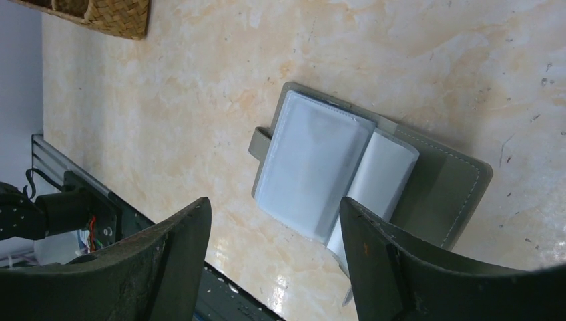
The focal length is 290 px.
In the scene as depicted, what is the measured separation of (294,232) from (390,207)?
3.69 inches

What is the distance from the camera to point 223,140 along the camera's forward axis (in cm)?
27.8

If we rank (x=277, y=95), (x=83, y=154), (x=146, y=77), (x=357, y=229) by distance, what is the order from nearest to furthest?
(x=357, y=229), (x=277, y=95), (x=146, y=77), (x=83, y=154)

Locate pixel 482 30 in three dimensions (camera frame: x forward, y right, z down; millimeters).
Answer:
(153, 107, -71)

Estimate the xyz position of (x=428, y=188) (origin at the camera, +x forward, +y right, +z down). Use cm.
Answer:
(14.8, 7.5, 1.4)

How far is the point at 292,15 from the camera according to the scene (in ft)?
0.73

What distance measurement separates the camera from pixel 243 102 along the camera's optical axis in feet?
0.85

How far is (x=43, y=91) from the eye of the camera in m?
0.57

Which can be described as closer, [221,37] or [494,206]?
[494,206]

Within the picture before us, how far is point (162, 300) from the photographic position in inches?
3.39

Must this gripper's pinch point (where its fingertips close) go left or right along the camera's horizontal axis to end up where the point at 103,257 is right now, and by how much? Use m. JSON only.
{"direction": "left", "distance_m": 0.042}

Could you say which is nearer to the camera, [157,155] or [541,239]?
[541,239]

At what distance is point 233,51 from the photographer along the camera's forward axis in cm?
26.0

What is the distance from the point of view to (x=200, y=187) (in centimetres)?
30.5

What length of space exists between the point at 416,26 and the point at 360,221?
0.13 m

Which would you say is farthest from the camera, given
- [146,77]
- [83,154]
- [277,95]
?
[83,154]

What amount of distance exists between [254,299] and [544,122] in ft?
0.83

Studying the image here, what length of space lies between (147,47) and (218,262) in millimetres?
262

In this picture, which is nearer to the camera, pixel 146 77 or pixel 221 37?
pixel 221 37

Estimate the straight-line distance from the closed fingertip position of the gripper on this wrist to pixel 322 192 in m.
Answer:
0.06

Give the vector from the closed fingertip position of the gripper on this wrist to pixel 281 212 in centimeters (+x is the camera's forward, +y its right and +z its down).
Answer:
(7.3, 0.3, 1.8)

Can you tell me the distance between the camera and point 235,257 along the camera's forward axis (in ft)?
0.93

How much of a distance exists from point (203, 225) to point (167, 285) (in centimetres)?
4.3

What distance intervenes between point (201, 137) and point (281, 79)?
11.3cm

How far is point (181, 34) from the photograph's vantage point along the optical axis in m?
0.30

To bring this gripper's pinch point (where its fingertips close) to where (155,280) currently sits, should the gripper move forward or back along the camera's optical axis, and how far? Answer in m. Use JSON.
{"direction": "back", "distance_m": 0.067}

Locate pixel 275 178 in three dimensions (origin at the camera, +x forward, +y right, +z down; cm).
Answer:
(22.2, -0.6, 1.3)
